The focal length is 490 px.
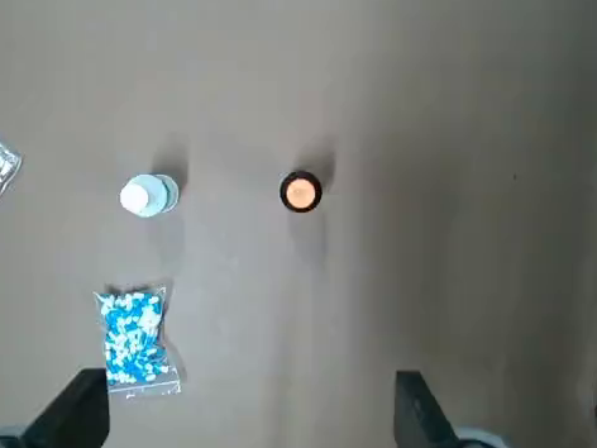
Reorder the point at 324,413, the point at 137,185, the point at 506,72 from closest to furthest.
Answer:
the point at 137,185
the point at 506,72
the point at 324,413

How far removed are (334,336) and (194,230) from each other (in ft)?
0.70

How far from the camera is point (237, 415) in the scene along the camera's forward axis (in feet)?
2.02

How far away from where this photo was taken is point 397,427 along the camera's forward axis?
0.14 m

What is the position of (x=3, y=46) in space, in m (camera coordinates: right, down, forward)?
(-0.358, -0.216, 0.575)

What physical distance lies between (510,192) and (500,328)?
163 millimetres

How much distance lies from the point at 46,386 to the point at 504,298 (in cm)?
58.2

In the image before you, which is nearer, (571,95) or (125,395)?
(571,95)

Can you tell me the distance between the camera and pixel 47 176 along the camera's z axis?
0.59 m

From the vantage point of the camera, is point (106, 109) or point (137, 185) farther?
point (106, 109)

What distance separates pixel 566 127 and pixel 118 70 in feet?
1.75

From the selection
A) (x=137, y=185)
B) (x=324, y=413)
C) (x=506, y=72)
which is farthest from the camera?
(x=324, y=413)

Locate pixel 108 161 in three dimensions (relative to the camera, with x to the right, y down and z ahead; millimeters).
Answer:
(-232, -76, 587)

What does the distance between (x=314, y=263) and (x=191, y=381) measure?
0.21 m

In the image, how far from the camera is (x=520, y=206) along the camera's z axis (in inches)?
23.12

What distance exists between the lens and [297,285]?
0.60 m

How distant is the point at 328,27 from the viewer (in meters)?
0.57

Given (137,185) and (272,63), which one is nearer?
(137,185)

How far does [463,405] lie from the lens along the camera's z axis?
60.9 cm

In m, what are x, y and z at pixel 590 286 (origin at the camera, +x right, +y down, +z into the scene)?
(0.347, 0.074, 0.594)

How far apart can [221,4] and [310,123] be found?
0.570 ft

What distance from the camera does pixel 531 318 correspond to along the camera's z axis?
59.9 centimetres

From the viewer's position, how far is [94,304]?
60.4 cm
